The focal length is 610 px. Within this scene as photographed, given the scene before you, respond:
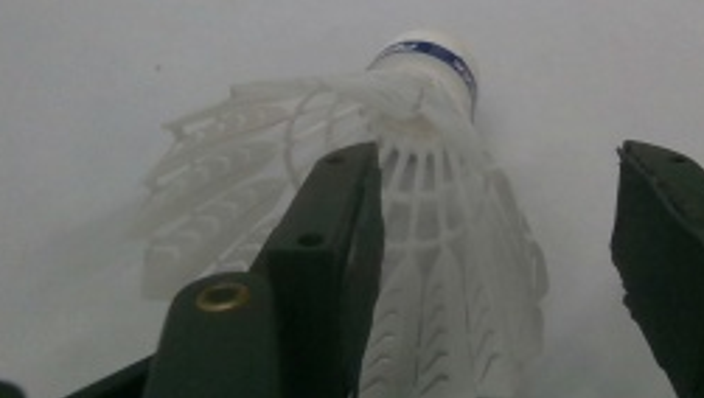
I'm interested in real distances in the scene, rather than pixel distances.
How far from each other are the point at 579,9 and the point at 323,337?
0.150 metres

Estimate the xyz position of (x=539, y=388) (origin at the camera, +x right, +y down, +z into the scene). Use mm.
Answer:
(36, 36, 114)

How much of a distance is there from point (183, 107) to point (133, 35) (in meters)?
0.032

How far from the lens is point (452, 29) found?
0.172 m

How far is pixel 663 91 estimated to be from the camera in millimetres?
157

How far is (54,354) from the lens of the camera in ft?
0.398

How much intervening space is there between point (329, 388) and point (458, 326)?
4.7 centimetres

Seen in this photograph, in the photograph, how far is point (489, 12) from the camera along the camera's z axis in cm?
17.6

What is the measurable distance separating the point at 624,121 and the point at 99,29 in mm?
143

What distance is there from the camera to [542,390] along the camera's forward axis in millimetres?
113

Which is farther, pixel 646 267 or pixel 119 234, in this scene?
pixel 119 234

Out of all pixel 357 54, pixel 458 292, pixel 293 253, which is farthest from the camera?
pixel 357 54

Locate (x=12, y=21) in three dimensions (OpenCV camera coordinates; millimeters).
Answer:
(-90, -48, 174)

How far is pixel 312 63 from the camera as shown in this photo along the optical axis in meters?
0.164

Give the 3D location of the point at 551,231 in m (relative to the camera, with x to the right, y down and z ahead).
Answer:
(0.045, 0.007, 0.133)

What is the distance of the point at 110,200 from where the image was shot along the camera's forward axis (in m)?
0.141

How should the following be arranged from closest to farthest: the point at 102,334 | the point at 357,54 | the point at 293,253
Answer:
the point at 293,253
the point at 102,334
the point at 357,54

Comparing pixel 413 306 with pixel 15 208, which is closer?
pixel 413 306

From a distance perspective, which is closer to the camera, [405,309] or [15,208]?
[405,309]

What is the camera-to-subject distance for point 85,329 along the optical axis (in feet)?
0.407

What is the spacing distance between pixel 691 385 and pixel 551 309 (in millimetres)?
54

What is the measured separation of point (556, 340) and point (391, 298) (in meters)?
0.038

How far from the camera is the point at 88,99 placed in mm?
158
